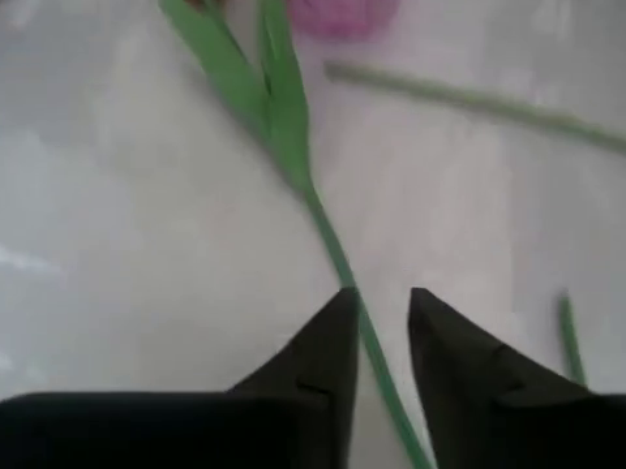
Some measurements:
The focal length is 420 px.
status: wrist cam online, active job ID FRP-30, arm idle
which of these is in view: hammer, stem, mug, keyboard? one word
stem
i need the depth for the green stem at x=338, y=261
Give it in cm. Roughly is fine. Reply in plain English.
It's about 15 cm away.
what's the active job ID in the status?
FRP-30
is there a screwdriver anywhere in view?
No, there's no screwdriver in view.
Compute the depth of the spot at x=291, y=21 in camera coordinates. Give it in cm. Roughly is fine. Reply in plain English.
Around 21 cm.
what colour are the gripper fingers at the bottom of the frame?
black
